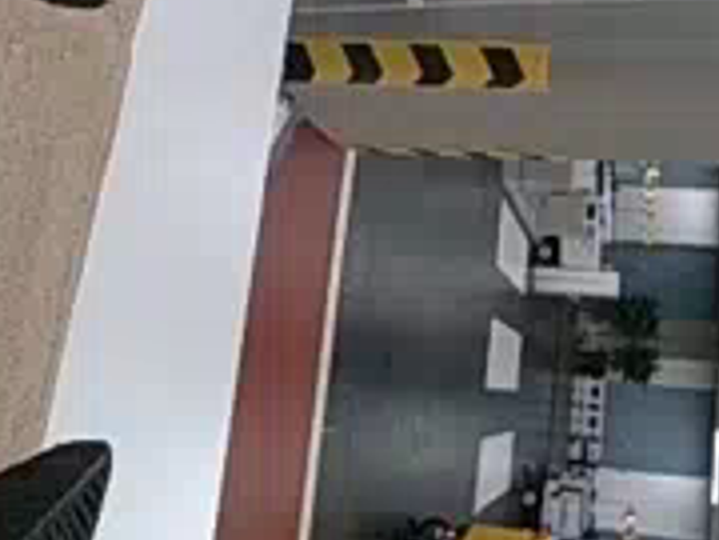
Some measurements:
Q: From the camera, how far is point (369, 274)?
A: 370.5 cm
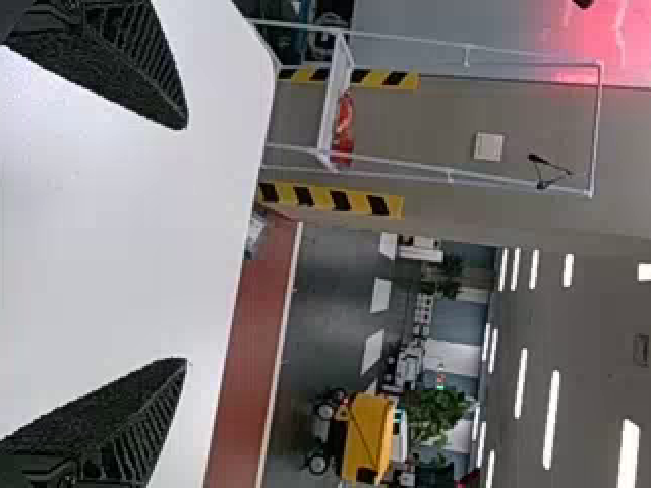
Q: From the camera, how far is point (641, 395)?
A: 325.4 cm
